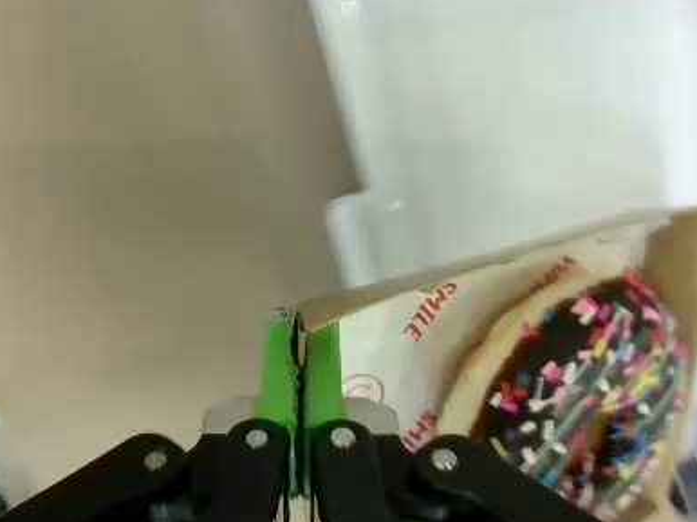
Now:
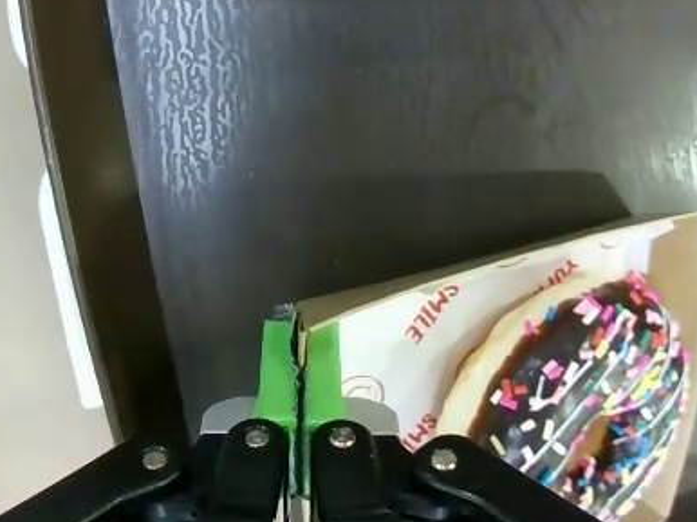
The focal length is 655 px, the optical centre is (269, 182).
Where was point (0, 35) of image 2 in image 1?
out of view
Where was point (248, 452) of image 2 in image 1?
on the gripper
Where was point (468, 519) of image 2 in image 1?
on the gripper
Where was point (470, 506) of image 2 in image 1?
on the gripper
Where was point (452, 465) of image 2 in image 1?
on the gripper
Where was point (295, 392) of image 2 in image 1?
on the gripper
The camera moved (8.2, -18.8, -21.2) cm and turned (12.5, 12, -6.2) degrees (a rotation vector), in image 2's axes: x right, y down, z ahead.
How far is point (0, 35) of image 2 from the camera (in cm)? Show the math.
In image 1: out of view, so can't triangulate
Depth ~ 38.8 cm
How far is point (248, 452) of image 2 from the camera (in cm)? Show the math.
In image 1: it moves with the camera, so can't triangulate
Depth ~ 10.0 cm
